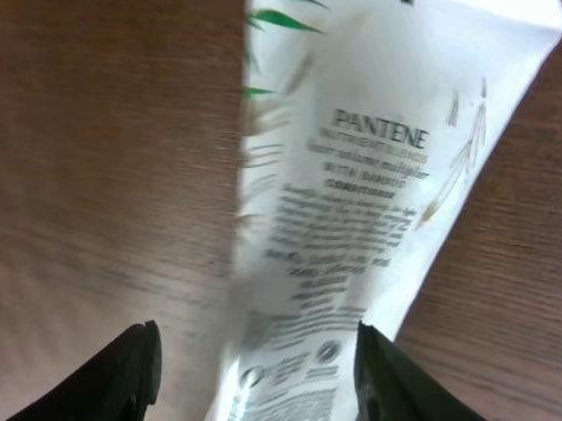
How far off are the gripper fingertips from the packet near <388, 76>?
Right now, the packet near <388, 76> is 2.9 in from the gripper tips.

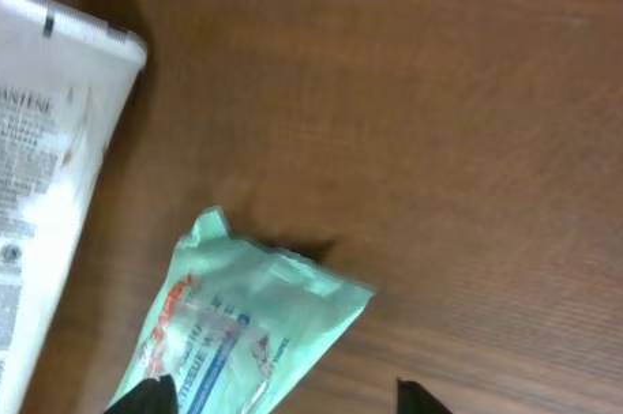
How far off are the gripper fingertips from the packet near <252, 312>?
Right now, the packet near <252, 312> is 2.6 in from the gripper tips.

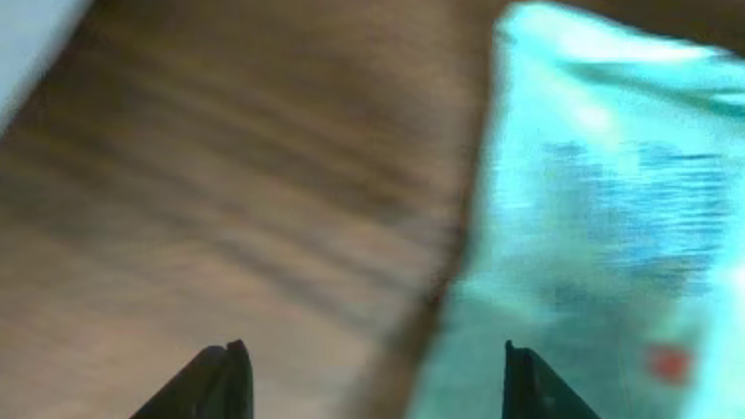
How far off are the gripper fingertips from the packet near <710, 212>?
Right now, the packet near <710, 212> is 2.7 in from the gripper tips.

